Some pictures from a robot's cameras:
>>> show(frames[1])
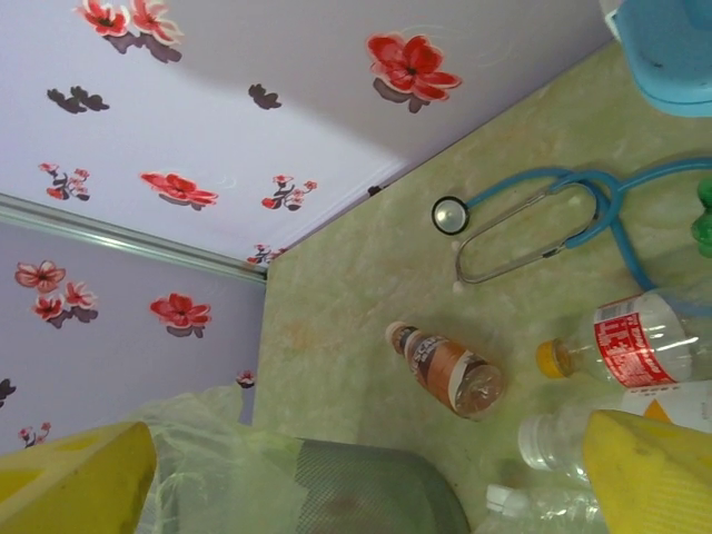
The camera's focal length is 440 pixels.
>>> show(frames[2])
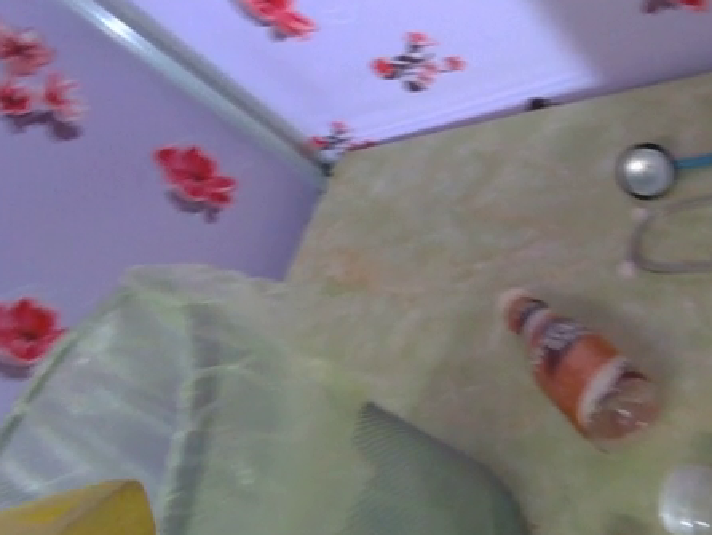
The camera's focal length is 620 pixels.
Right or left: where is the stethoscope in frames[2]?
right
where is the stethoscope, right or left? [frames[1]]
right
